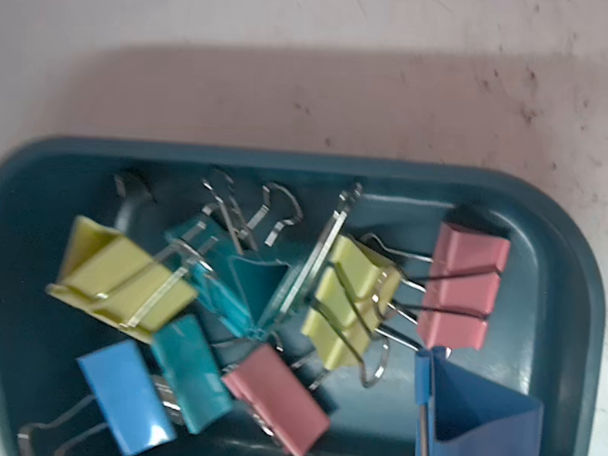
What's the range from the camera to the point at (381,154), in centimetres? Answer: 24.6 centimetres
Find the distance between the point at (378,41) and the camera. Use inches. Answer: 9.5 inches
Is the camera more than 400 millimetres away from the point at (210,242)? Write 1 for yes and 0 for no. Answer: 0
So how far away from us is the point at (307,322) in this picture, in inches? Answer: 10.0 inches
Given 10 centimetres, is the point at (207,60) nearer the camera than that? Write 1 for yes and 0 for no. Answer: 0
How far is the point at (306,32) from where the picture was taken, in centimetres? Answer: 25.2 centimetres
